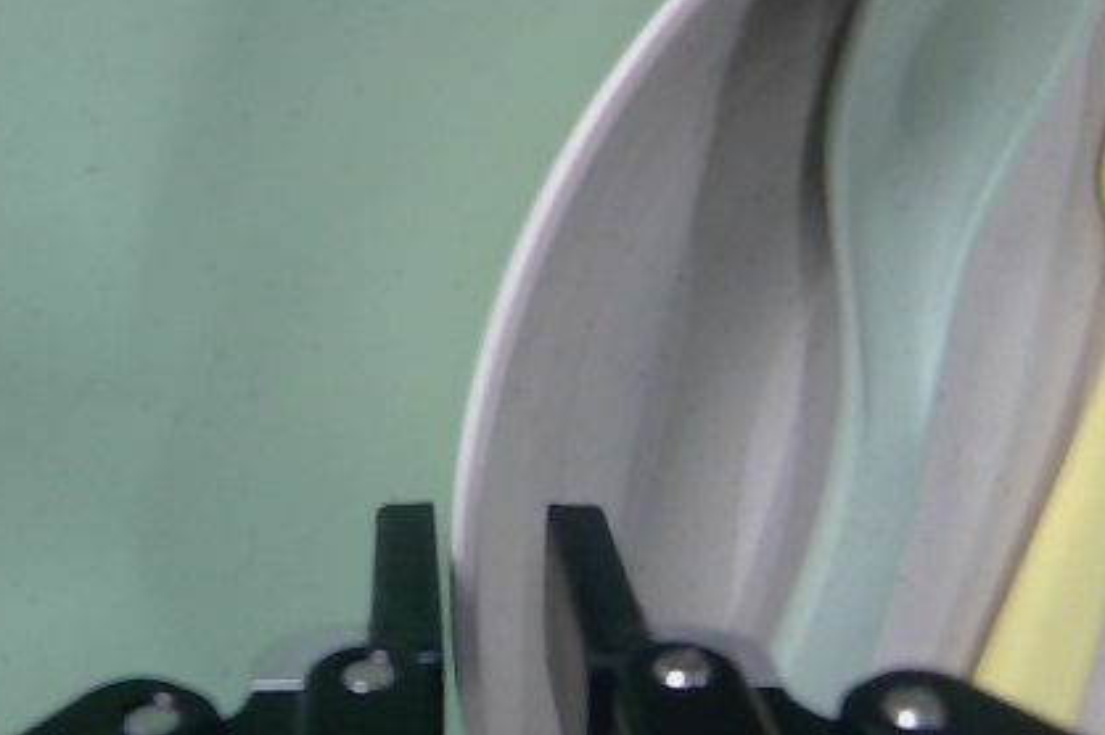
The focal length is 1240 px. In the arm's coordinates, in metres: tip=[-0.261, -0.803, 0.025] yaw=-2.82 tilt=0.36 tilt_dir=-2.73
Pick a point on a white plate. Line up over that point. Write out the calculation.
White plate: at (659, 358)
Going straight down, the gripper lands at: (496, 586)
Offset right in the picture: about 0.026 m
Offset up in the picture: about 0.026 m
Picture right, in the arm's axes = (cos(yaw), sin(yaw)) = (cos(-2.82), sin(-2.82)) = (-0.949, -0.316)
Picture up, in the arm's axes = (-sin(yaw), cos(yaw)) = (0.316, -0.949)
Move = offset right * picture right + offset up * picture up = 0.026 * (-0.949, -0.316) + 0.026 * (0.316, -0.949) = (-0.016, -0.033) m
Target = tip + move = (-0.261, -0.803) + (-0.016, -0.033) = (-0.277, -0.836) m
Length of the move = sqrt((-0.016)^2 + (-0.033)^2) = 0.037 m
Lined up to begin with (within 0.02 m)? 0.037 >= 0.02, so no
